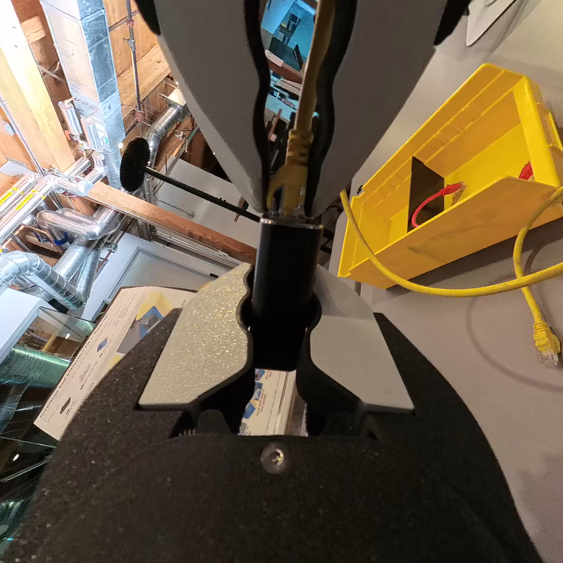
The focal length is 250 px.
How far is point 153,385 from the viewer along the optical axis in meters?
0.066

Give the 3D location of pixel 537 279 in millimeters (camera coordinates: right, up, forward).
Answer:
(157, 1, 155)

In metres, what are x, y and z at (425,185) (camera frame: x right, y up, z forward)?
(0.246, 0.165, 0.429)

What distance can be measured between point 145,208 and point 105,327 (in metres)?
2.909

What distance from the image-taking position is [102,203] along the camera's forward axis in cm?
283.8

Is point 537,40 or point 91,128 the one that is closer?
point 537,40

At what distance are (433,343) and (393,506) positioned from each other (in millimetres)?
368

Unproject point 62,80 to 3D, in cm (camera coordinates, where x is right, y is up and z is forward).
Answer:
(-218.9, 200.7, 247.9)

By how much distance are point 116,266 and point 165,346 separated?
177.25 inches

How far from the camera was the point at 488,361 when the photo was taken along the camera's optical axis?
281mm

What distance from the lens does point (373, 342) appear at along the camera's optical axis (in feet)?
0.265

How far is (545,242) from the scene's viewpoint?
0.276m

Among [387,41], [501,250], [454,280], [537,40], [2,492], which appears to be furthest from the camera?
[2,492]

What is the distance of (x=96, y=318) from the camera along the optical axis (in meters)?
3.608

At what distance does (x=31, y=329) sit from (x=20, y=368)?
19.41 inches

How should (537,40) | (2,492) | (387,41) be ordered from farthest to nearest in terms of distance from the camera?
(2,492) → (537,40) → (387,41)

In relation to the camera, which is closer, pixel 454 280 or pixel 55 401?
pixel 454 280

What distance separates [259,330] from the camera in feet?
0.307

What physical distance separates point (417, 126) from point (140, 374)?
0.865 meters

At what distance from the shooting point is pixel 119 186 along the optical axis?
3.323m

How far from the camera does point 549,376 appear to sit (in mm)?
231

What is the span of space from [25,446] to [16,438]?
0.935m
